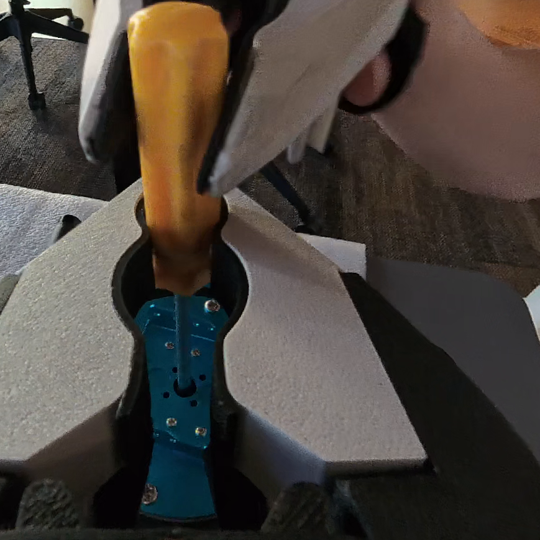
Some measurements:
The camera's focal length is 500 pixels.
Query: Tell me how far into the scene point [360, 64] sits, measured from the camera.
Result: The depth is 10.5 cm.
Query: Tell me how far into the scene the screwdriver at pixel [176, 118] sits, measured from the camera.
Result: The depth is 8.3 cm.
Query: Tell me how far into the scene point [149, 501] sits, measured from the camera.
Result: The depth is 15.9 cm.
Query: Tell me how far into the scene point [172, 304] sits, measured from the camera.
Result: The depth is 19.5 cm.
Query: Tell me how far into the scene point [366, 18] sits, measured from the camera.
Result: The depth is 9.9 cm.
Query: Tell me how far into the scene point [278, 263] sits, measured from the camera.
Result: The depth is 10.0 cm.
